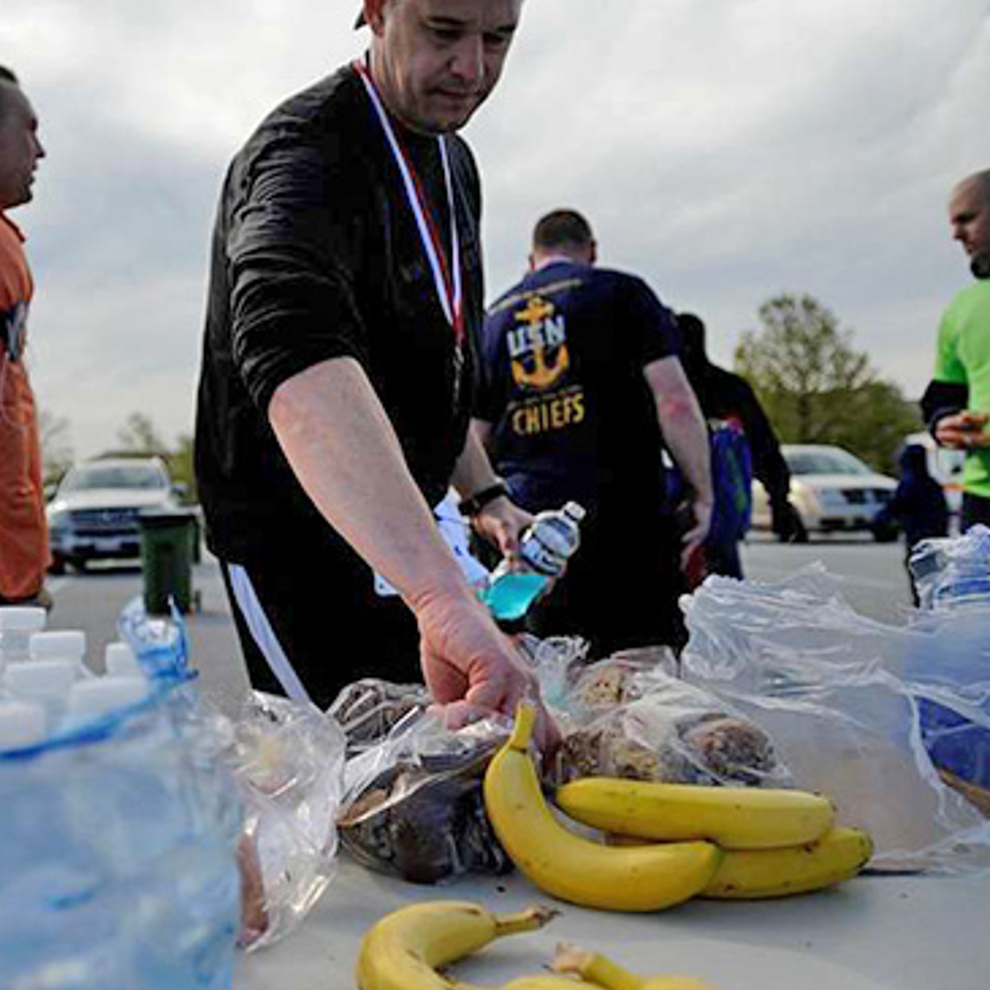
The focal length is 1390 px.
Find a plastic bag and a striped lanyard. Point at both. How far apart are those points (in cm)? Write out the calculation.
Plastic bag: pixel (858, 714), depth ≈ 97.9 cm
Striped lanyard: pixel (424, 212), depth ≈ 119.5 cm
Difference across the image ≈ 49.8 cm
Depth difference = 119.5 − 97.9 = 21.6 cm
Total distance = √(difference across the image² + depth difference²) = √(49.8² + 21.6²) = 54.3 cm
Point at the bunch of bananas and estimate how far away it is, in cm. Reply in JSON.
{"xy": [663, 836], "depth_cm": 83.4}
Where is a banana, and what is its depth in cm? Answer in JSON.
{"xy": [698, 812], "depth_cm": 81.9}
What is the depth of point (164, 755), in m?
0.58
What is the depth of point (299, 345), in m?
0.95
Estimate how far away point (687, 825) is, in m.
0.82
